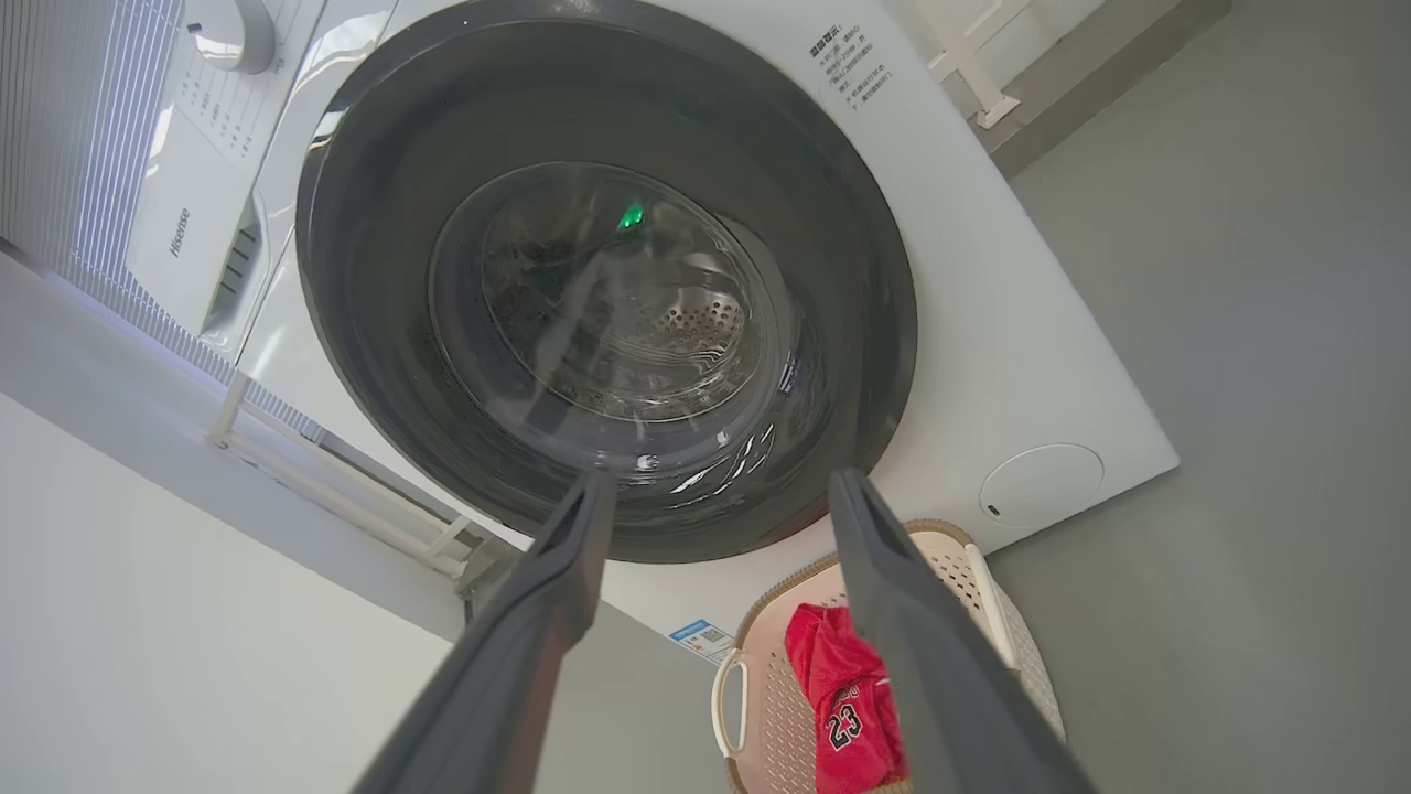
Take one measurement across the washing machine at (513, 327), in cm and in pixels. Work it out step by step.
Real size ≈ 75.9 cm
Edge pixels: (185, 327), (1097, 327)
Size in pixels = 1097 − 185 = 912 px
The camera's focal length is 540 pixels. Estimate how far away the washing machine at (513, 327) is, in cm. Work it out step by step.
Distance = focal length × real size ÷ size in pixels = 540 × 75.9 ÷ 912 = 44.9 cm
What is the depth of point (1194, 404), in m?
0.510
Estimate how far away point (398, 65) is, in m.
0.306
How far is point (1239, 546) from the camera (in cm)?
41.3
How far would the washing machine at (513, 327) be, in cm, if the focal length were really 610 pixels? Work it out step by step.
Distance = focal length × real size ÷ size in pixels = 610 × 75.9 ÷ 912 = 50.8 cm
